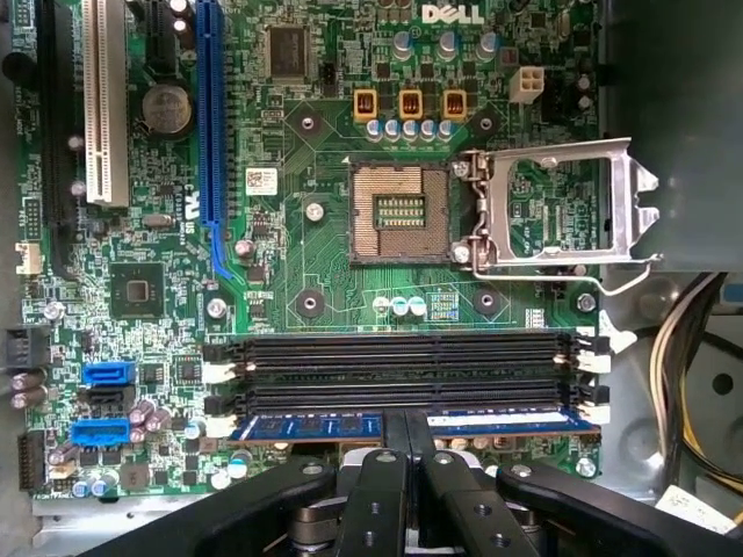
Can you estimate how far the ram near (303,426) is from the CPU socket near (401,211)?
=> distance from the CPU socket to the ram is roughly 3.8in
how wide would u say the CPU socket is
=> To grasp the CPU socket, the gripper must open about 1.6in.
